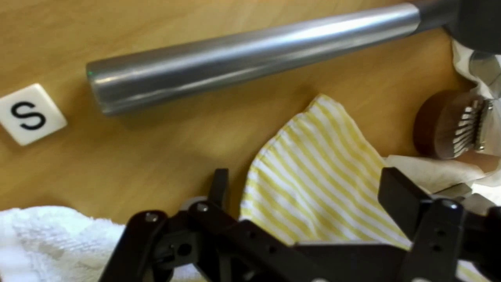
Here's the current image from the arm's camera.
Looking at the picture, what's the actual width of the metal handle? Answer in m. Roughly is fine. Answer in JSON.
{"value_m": 0.02}

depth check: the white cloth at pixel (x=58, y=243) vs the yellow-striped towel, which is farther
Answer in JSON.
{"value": "yellow-striped towel"}

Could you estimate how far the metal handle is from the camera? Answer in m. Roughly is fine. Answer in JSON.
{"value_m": 0.11}

